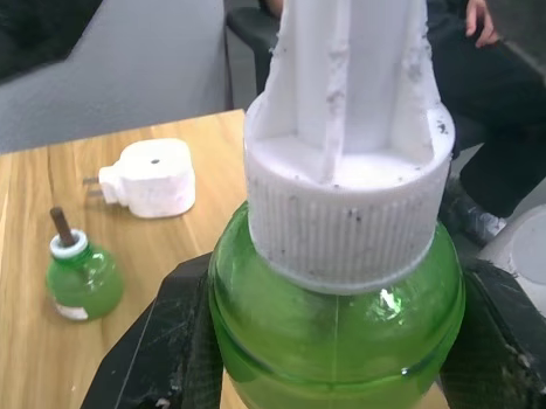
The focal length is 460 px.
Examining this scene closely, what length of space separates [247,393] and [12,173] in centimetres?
45.5

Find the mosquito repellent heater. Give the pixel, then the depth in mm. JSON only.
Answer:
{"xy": [149, 180], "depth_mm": 362}

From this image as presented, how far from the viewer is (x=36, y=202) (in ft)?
1.338

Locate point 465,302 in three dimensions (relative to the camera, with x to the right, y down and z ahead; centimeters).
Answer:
(3.0, 1.5, 7.0)

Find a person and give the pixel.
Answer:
(500, 91)

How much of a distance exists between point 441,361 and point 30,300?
317mm

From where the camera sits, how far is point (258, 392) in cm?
6.9

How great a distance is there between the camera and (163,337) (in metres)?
0.063

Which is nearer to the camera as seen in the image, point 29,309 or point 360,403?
point 360,403

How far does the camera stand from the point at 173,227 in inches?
14.56

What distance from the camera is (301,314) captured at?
0.197 ft

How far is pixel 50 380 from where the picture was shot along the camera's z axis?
0.265 meters

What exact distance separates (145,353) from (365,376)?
0.030 m

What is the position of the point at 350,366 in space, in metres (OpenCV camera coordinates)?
(0.010, 0.022, 0.060)

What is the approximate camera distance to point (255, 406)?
0.074 meters

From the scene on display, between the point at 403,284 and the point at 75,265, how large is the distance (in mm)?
265

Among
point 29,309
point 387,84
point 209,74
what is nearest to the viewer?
point 387,84

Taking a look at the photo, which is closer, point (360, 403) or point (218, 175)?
point (360, 403)

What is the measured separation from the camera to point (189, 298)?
7.0cm
